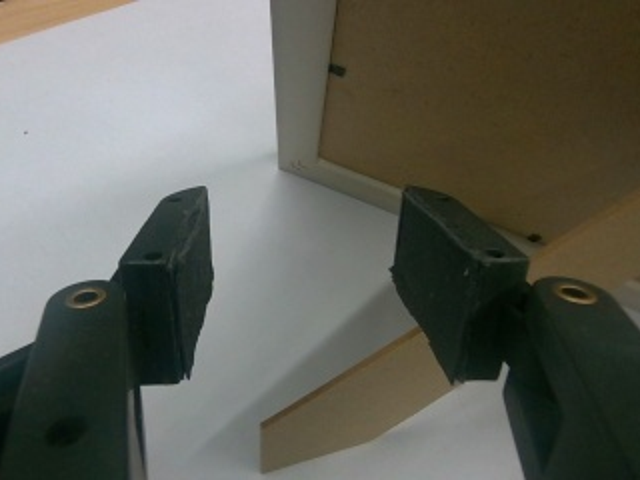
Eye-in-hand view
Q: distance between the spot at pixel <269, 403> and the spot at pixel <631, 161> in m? ~0.178 m
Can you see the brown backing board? yep
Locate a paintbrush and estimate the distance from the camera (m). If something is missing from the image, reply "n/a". n/a
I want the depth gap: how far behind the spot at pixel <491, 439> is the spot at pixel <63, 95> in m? ~0.077 m
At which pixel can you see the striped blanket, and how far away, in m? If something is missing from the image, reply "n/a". n/a
